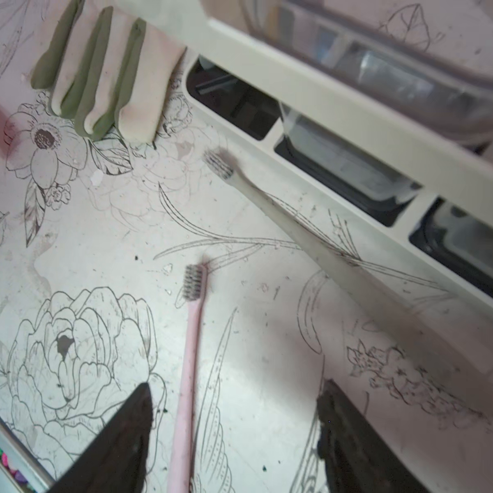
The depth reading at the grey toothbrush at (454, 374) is 124 millimeters.
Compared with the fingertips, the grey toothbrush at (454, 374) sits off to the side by 98 millimeters right.
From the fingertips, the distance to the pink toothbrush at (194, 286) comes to 73 millimeters.
